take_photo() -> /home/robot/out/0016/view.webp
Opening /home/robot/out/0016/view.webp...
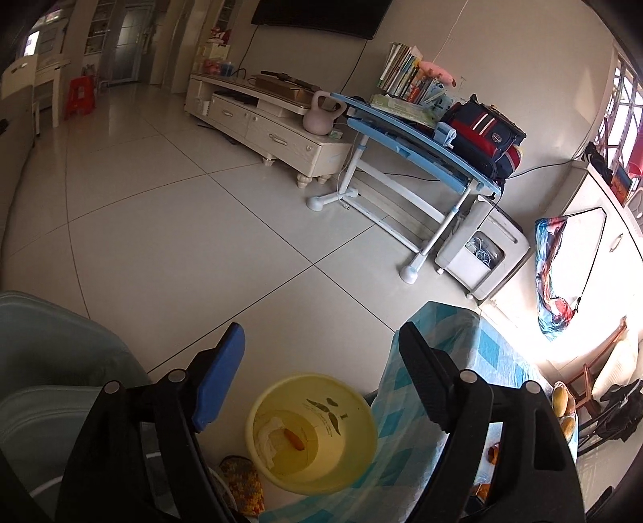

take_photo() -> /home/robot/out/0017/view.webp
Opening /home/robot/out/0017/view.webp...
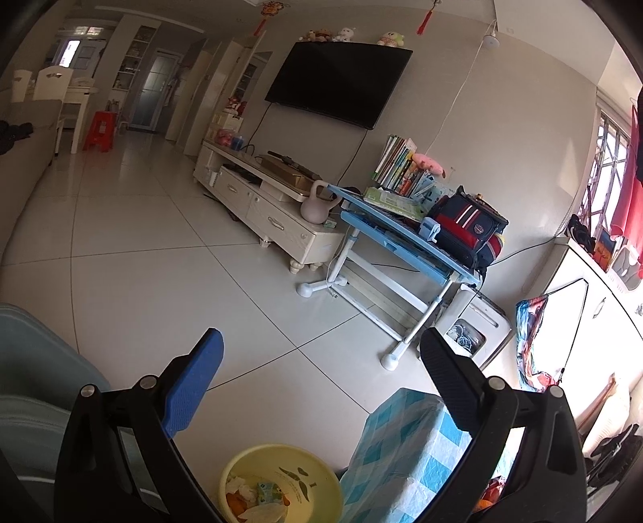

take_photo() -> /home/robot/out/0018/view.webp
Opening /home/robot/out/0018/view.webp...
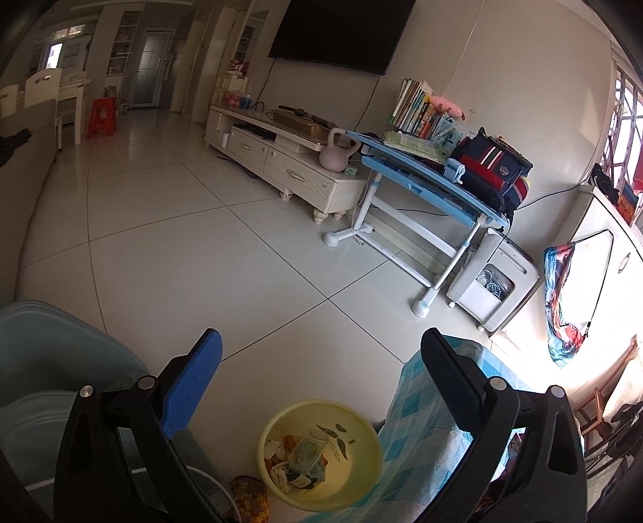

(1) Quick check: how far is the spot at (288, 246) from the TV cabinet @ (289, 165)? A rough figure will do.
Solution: roughly 56 cm
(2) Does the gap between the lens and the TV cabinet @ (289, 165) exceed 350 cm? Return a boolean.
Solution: false
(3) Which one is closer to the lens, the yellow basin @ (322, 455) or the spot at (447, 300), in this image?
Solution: the yellow basin @ (322, 455)
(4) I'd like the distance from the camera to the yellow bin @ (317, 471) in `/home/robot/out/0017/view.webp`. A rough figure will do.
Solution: roughly 35 cm
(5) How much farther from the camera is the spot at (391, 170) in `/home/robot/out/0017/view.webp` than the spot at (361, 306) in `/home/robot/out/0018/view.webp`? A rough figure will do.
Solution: 23 cm
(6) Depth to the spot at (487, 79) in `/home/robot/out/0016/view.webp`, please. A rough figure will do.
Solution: roughly 79 cm
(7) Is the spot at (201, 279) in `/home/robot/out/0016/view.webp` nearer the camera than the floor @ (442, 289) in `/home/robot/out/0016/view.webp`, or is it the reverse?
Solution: the spot at (201, 279) in `/home/robot/out/0016/view.webp`
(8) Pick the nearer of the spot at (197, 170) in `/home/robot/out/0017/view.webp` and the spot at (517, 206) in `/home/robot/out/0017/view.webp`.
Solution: the spot at (517, 206) in `/home/robot/out/0017/view.webp`
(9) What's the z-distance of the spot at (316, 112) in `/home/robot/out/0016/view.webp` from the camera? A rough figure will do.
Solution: roughly 112 cm
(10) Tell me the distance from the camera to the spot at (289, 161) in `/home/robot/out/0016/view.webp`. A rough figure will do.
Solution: roughly 129 cm
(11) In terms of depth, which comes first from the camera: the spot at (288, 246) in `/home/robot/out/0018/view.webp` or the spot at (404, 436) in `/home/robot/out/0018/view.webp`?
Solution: the spot at (404, 436) in `/home/robot/out/0018/view.webp`
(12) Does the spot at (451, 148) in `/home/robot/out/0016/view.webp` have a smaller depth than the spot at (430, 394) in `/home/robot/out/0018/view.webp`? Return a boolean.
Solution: false
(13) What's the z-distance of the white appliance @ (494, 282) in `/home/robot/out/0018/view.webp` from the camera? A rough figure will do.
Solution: roughly 101 cm
